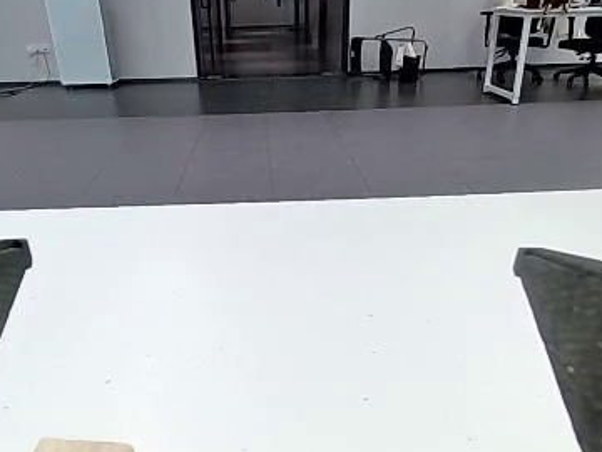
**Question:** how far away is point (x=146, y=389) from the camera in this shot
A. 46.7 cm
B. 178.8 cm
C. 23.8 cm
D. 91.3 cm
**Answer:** C. 23.8 cm

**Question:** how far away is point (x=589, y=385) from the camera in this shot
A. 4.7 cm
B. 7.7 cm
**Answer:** B. 7.7 cm

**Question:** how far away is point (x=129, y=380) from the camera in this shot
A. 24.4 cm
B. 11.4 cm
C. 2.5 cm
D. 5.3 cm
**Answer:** A. 24.4 cm

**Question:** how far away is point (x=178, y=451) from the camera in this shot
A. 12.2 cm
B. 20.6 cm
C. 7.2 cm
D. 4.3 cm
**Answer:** B. 20.6 cm

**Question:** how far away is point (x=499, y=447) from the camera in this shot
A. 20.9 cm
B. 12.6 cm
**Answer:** A. 20.9 cm

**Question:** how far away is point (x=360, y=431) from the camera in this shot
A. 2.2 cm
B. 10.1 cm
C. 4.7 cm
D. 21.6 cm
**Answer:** D. 21.6 cm

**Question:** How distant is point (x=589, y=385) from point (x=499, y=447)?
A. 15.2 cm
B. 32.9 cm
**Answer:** A. 15.2 cm

